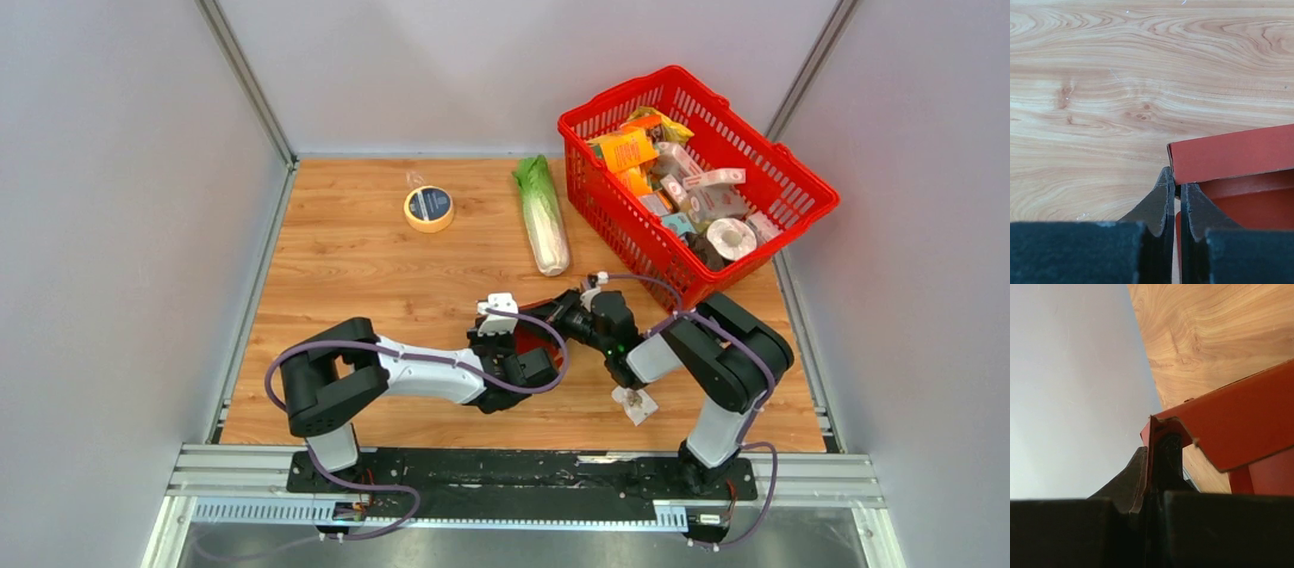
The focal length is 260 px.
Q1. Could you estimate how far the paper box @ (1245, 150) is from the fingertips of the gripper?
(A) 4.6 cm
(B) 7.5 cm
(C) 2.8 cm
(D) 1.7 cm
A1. (A) 4.6 cm

